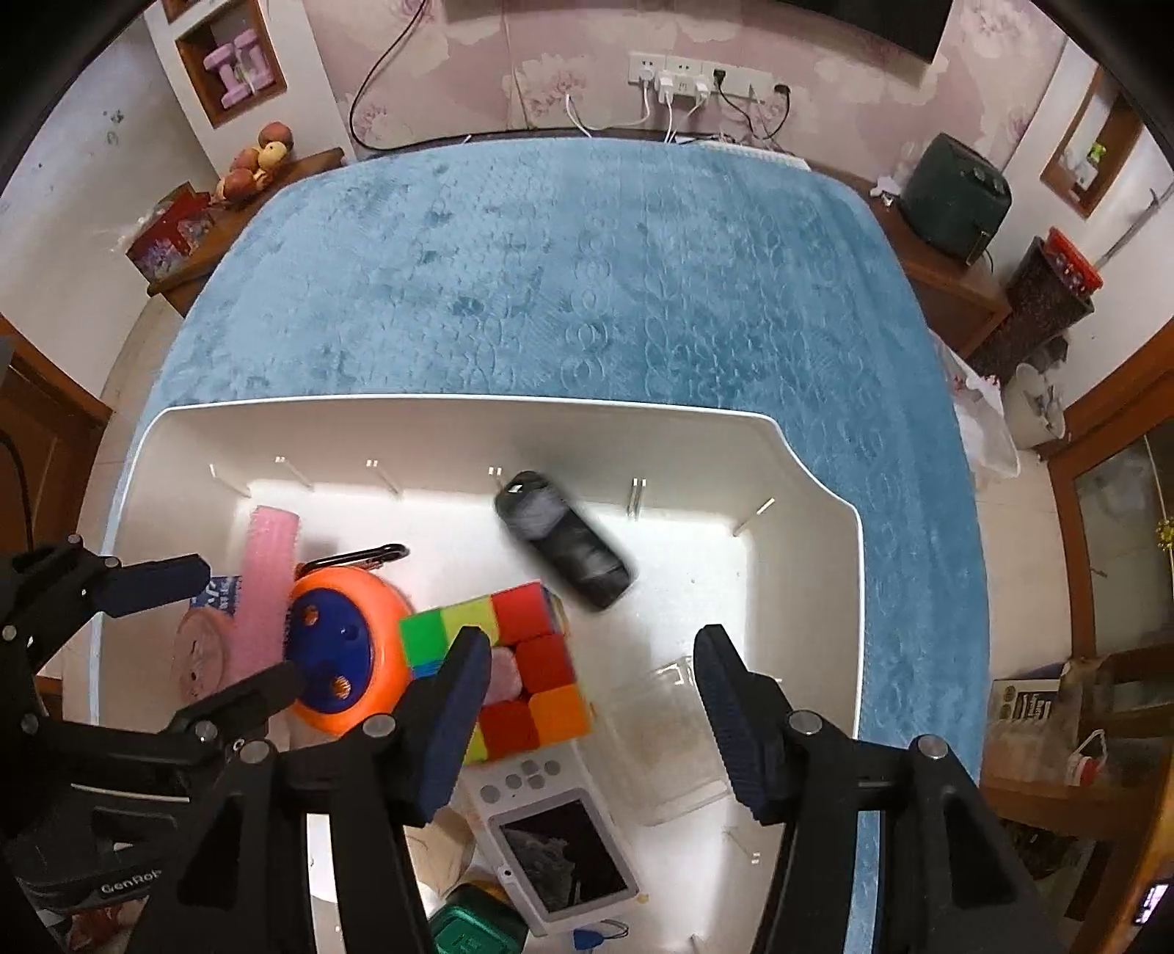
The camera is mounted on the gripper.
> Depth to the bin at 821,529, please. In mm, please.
Estimated at 141 millimeters.
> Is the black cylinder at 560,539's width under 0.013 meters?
No
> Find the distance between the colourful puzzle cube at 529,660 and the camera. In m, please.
The depth is 0.141 meters.
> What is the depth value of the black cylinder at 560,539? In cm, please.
Maybe 17.5 centimeters.
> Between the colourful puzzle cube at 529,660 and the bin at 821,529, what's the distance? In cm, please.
~10.7 centimeters
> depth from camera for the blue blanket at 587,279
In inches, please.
Around 10.2 inches.
